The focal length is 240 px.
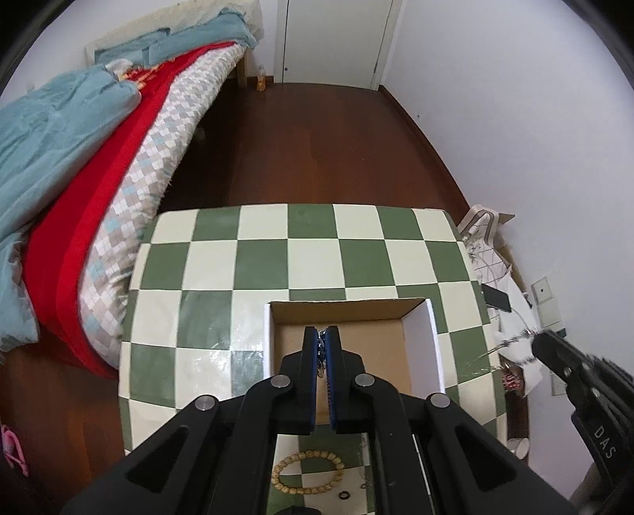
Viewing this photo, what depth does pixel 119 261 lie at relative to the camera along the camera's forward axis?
29.8 centimetres

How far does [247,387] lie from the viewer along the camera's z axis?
246 mm

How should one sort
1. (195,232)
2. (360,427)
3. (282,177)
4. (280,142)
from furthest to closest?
1. (280,142)
2. (282,177)
3. (195,232)
4. (360,427)

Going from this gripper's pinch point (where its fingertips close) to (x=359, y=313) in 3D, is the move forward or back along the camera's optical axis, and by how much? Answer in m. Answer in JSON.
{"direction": "forward", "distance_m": 0.142}

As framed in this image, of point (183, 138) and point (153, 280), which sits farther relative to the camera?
point (183, 138)

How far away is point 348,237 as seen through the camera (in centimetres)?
35.7

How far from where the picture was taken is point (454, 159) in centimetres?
102.7

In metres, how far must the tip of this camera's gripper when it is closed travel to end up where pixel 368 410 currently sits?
0.068

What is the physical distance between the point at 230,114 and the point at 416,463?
170.4 cm

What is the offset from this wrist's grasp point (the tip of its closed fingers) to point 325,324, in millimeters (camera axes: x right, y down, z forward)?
(8, 33, 159)

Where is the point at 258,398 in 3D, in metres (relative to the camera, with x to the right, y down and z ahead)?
(-0.019, 0.040, 0.066)

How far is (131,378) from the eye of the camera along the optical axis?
22.0cm

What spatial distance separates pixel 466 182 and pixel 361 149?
57.3 cm

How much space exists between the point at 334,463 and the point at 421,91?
1.767 meters

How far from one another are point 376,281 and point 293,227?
143 mm

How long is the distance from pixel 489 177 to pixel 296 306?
1046 millimetres

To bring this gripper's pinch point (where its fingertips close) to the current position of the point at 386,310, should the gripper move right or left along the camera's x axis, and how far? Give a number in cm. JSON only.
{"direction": "right", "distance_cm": 7.8}

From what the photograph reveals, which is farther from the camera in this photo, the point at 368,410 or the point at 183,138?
the point at 183,138

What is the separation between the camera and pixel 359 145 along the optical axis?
3.936 feet

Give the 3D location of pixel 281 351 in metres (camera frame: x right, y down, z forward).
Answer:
(-0.044, 0.096, 0.268)

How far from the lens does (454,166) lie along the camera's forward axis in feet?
3.411

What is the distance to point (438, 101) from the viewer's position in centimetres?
102.1

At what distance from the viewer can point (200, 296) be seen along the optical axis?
28.8 centimetres

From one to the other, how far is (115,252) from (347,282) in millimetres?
375

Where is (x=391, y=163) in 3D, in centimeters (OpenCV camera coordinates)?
(38.5, -56.3, 116.7)

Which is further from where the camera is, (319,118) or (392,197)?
(319,118)

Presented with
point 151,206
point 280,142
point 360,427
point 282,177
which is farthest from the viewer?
point 280,142
